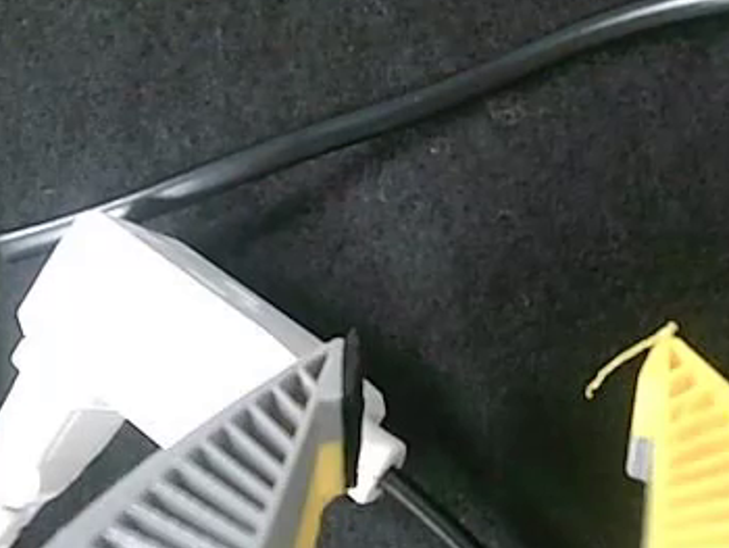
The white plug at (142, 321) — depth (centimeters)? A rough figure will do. Somewhere near 14 centimeters.
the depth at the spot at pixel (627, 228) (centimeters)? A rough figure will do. The camera is 14 centimeters from the spot at pixel (627, 228).
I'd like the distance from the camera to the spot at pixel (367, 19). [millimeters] The spot at pixel (367, 19) sits about 158 millimeters away.
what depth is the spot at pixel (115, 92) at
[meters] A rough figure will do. It's 0.18 meters away.
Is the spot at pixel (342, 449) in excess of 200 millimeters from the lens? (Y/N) N
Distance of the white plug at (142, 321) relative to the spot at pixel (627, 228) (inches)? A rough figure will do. Looks like 3 inches.
